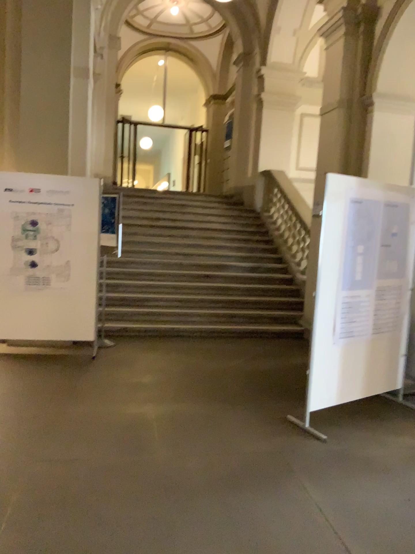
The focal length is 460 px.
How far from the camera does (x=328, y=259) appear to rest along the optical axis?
11.4 feet

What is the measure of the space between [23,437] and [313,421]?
214cm

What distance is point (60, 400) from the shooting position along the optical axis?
3.80 m

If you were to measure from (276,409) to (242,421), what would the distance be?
43cm

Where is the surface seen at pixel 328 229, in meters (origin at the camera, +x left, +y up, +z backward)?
(-0.90, 0.34, -3.47)

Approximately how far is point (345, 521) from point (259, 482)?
0.52 m

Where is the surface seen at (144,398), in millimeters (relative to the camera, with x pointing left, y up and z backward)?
(542, -1045, -3951)

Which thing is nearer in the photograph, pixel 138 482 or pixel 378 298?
pixel 138 482

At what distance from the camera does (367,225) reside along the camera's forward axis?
3674mm

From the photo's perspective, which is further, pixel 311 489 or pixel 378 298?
pixel 378 298

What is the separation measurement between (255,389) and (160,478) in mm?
1743

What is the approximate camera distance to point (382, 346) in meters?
4.00

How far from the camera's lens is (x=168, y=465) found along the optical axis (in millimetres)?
2877

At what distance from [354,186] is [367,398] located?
194 centimetres

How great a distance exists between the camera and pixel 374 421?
3744 millimetres

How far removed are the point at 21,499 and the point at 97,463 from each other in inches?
19.7

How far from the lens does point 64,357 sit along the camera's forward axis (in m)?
4.97

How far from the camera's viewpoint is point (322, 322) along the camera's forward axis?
350 centimetres

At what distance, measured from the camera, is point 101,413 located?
359 centimetres

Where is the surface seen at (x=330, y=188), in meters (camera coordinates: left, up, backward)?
(-0.94, 0.67, -3.55)
